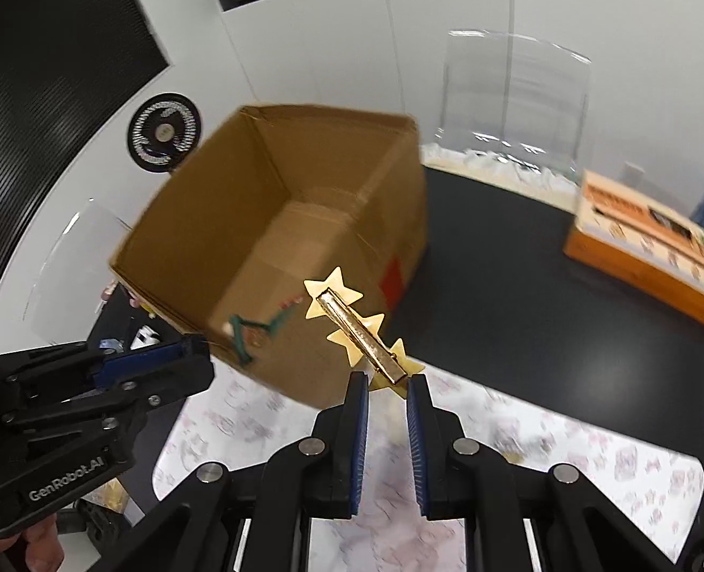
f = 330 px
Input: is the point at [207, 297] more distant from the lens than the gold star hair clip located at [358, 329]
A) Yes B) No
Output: A
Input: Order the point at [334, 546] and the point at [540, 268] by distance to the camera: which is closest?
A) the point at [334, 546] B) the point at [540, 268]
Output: A
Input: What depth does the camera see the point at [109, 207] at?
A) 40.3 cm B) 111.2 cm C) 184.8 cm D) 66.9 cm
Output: B
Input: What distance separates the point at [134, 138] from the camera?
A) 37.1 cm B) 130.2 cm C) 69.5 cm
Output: C
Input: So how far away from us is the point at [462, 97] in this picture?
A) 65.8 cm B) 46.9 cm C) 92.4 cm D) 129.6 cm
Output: C
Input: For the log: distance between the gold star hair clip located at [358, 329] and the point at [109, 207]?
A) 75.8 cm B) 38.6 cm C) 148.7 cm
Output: C
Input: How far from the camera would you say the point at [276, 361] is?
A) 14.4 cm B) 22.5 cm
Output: B
